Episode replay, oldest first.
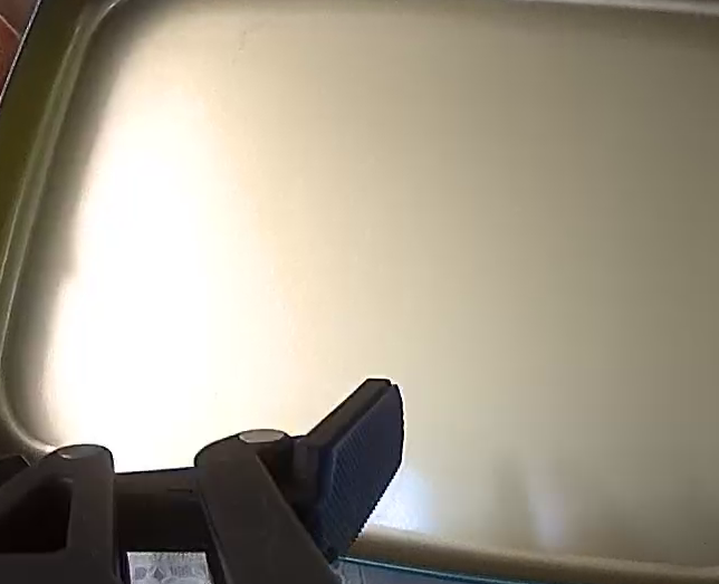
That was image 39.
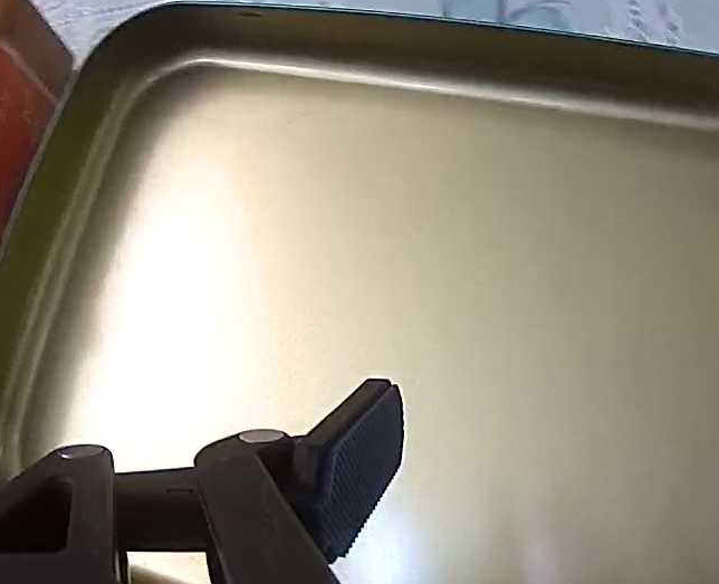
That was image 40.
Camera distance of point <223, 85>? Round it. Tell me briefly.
About 13 inches from the camera.
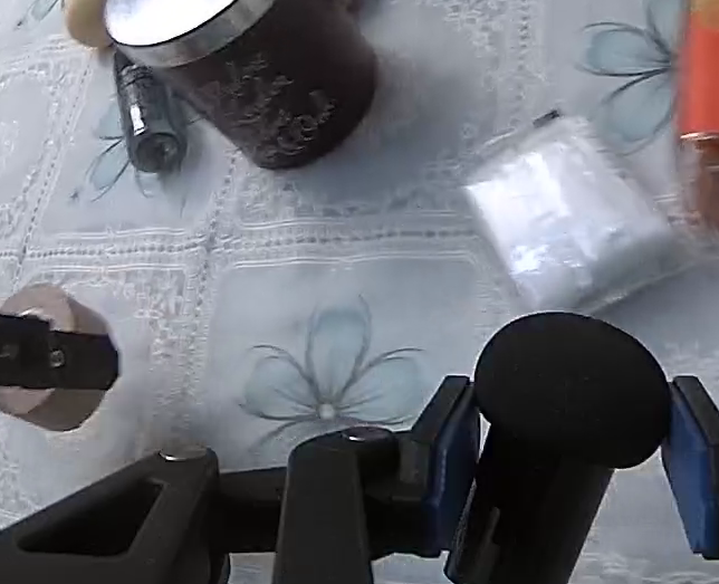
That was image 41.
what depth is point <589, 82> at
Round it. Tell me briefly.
It's about 12 inches away.
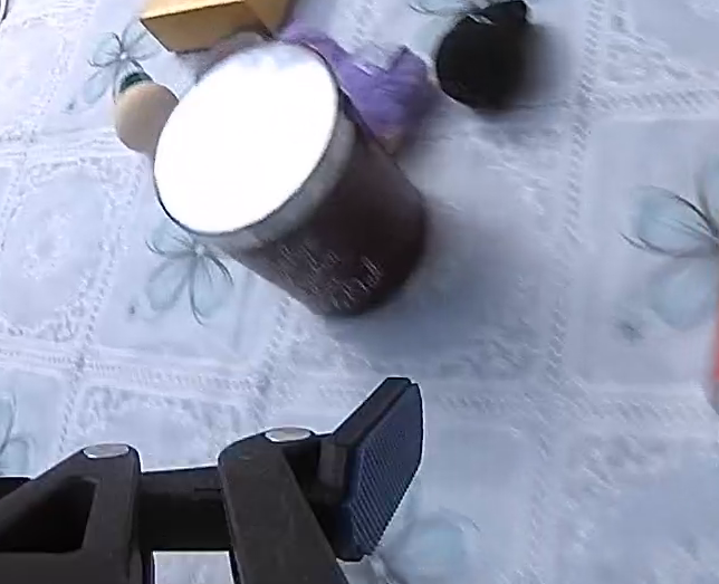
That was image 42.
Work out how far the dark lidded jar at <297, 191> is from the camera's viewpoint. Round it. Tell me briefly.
Close to 11 inches.
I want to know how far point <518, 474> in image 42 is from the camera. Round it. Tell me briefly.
I'd estimate 12 inches.
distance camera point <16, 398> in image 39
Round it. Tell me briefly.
12 inches, roughly.
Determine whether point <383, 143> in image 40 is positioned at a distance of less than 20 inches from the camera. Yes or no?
yes
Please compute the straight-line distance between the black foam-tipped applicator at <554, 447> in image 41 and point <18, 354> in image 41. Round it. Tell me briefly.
I'd say 5 inches.
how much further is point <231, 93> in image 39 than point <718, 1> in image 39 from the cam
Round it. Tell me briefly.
Roughly 2 inches farther from the camera.
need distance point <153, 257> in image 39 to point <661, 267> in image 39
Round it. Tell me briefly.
The distance is about 7 inches.
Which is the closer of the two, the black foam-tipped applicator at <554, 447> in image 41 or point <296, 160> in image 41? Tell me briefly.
The nearer one is the black foam-tipped applicator at <554, 447> in image 41.
